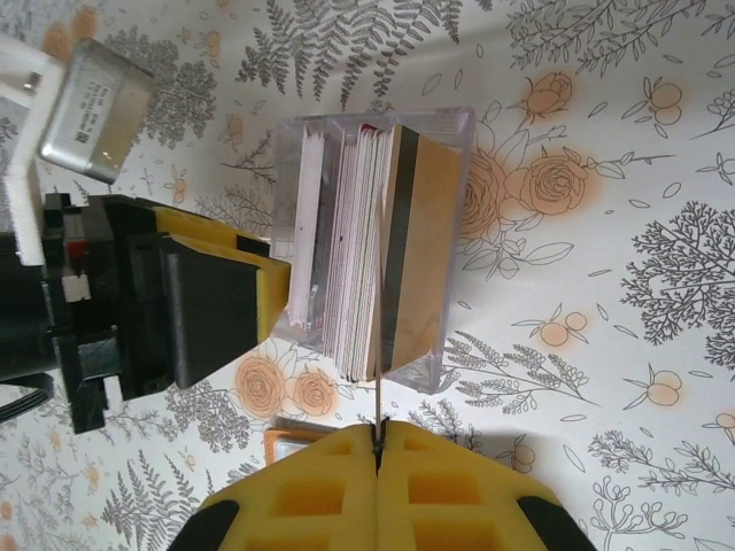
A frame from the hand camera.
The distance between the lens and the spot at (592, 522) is 200 mm.
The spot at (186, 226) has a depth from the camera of 217 mm.
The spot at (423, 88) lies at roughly 223 mm from the camera.
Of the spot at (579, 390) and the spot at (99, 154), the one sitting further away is the spot at (579, 390).
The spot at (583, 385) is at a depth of 198 mm.
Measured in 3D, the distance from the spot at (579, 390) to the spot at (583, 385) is 3 mm.
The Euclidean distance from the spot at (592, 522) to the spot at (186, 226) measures 233 mm.
